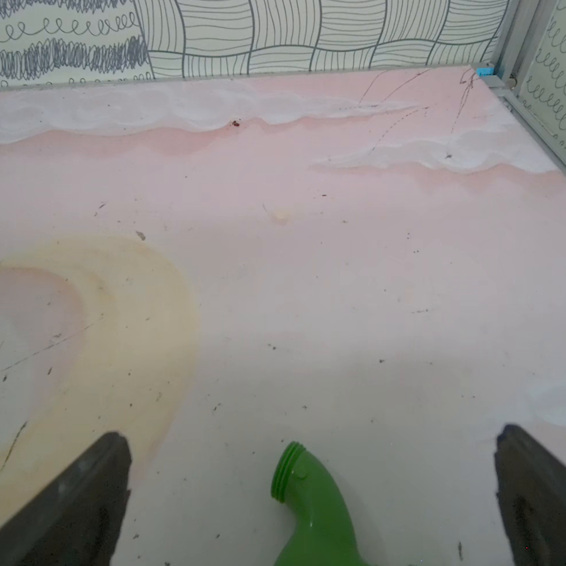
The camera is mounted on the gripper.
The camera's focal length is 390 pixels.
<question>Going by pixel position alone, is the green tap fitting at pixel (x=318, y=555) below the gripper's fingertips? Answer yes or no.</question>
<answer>Yes</answer>
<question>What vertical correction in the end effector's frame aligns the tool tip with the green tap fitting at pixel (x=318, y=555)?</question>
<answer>Down by 5.9 cm</answer>
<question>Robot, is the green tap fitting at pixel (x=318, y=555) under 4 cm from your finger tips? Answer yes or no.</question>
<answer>No</answer>
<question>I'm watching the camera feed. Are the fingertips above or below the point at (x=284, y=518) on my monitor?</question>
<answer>Above</answer>
